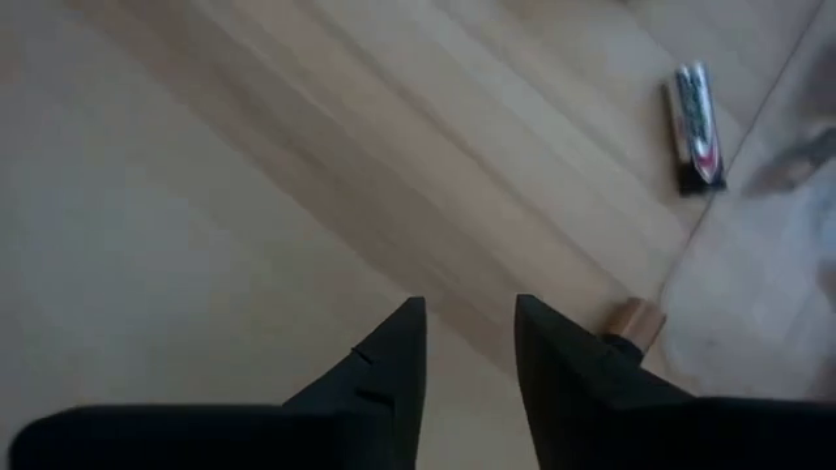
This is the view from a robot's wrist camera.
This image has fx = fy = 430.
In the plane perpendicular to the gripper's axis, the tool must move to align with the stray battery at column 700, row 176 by 10 centimeters to the right and 2 centimeters up.
